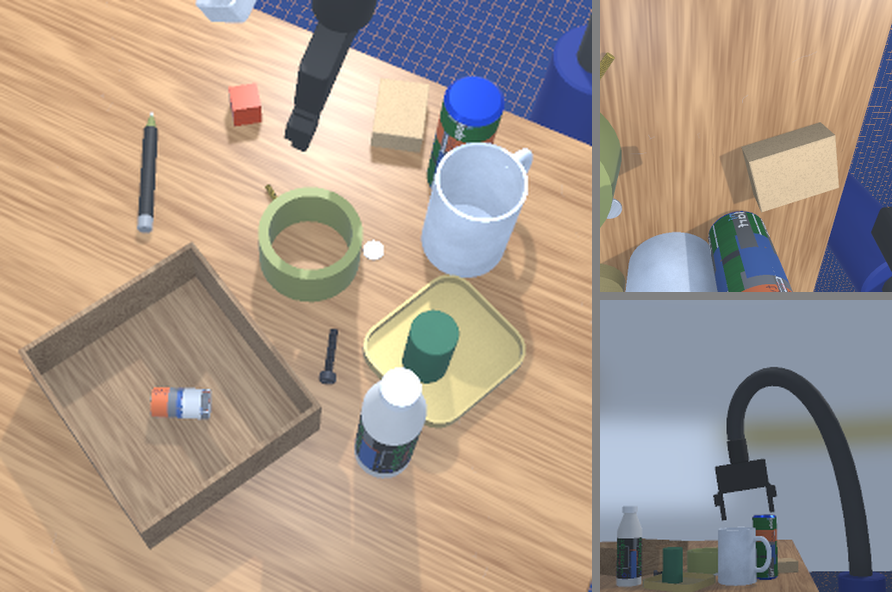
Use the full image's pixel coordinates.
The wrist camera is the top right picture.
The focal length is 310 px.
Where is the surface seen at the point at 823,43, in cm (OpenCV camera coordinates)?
(5.4, -7.1, 21.9)

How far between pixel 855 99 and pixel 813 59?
51 mm

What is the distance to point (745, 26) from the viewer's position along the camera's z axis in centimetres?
20.0

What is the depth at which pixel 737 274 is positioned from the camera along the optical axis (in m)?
0.212

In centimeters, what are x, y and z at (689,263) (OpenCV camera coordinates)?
(-4.5, 9.4, 24.0)

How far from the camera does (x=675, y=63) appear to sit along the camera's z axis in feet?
0.656

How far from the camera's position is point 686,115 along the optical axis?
219 millimetres

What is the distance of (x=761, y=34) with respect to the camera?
20.5cm

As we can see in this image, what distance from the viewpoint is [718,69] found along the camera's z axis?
0.685ft

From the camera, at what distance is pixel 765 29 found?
8.05 inches

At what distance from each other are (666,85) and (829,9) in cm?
12.0

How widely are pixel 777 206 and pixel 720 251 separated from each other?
5.7 cm

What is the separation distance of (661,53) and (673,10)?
0.026 metres

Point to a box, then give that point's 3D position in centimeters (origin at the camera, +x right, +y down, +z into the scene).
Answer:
(792,166), at (3.4, 1.5, 23.0)

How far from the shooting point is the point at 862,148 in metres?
1.344
